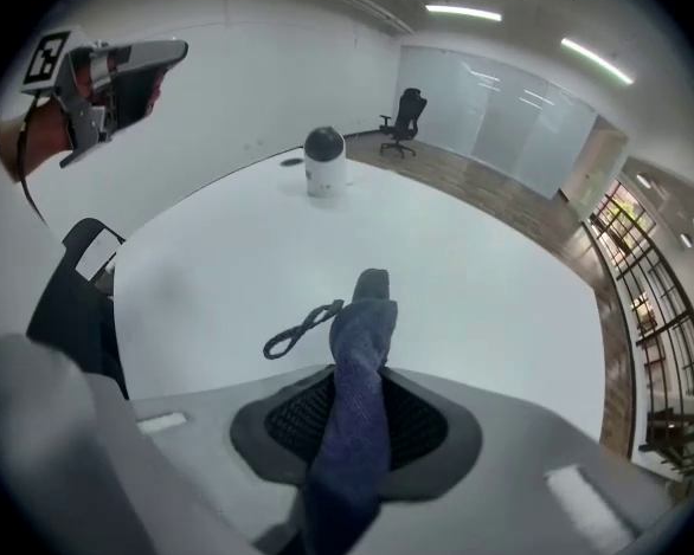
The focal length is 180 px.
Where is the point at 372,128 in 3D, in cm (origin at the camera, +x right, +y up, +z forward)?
(52.9, 338.0, 336.6)

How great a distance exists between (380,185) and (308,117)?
3142 mm

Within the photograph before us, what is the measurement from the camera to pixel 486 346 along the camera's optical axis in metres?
0.133

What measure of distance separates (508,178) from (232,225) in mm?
4407

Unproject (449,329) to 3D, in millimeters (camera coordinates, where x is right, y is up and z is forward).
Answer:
(93, -47, 145)

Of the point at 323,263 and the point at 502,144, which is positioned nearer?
the point at 323,263

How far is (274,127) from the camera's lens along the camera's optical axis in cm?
201.9

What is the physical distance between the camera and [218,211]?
265 mm

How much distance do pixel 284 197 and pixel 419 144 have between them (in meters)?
4.120

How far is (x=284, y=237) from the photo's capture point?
217mm

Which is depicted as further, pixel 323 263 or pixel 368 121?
pixel 368 121

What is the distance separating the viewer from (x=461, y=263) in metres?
0.191

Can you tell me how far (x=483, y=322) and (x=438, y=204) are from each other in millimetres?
208

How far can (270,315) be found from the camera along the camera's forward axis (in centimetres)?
15.6

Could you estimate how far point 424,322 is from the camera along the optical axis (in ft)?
0.492

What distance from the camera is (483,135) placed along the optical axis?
2.360m

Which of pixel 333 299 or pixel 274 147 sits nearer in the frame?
pixel 333 299
